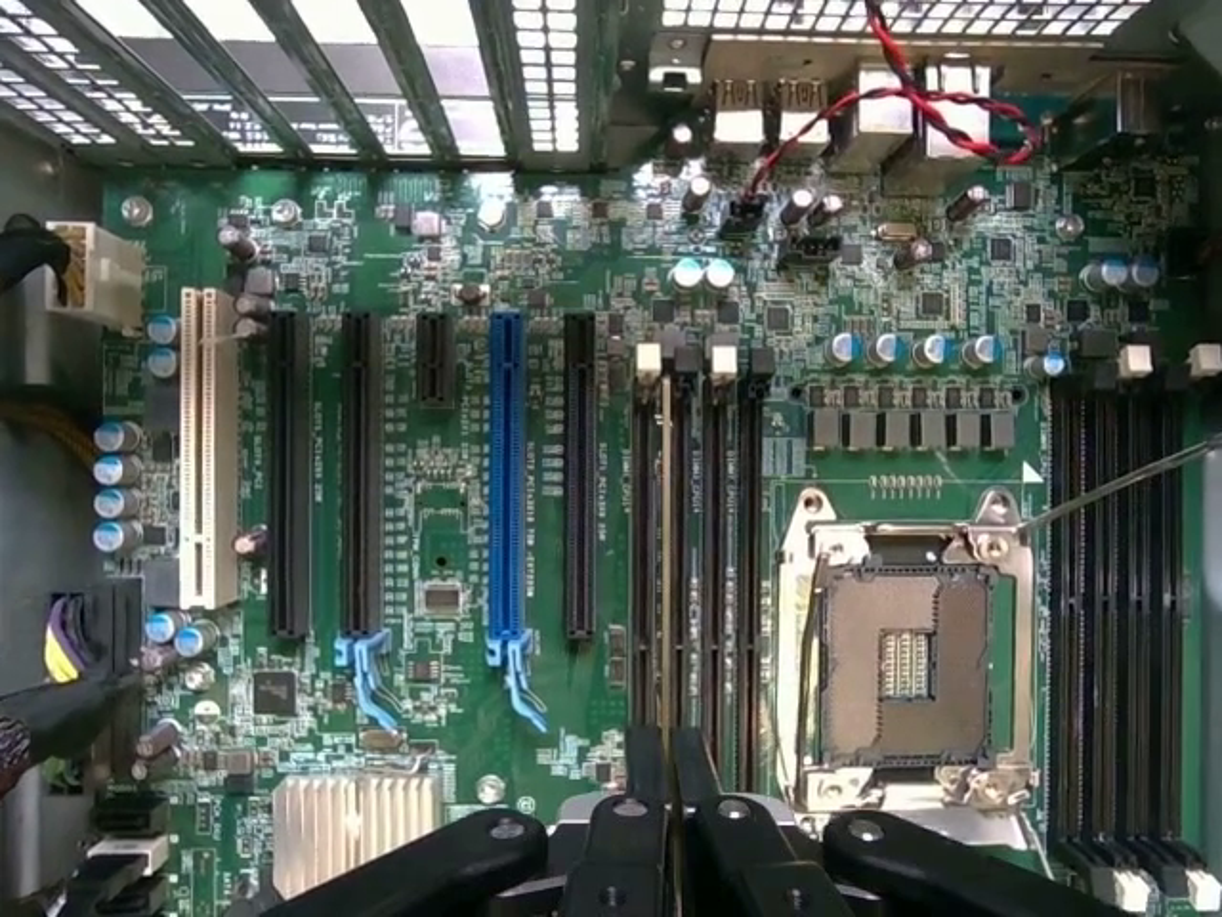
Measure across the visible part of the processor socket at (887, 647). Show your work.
Real size ≈ 7.8 cm
Edge pixels: (775, 649), (1035, 646)
Size in pixels = √((1035 − 775)² + (649 − 646)²) = 260 px
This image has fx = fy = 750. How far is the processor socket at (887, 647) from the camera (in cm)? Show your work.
Distance from the camera = focal length × real size / size in pixels = 750 × 7.8 / 260 = 22.5 cm
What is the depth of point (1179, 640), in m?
0.219
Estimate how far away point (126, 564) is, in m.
0.212
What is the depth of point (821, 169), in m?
0.220
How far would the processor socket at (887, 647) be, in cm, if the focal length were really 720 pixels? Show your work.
Distance from the camera = focal length × real size / size in pixels = 720 × 7.8 / 260 = 21.6 cm
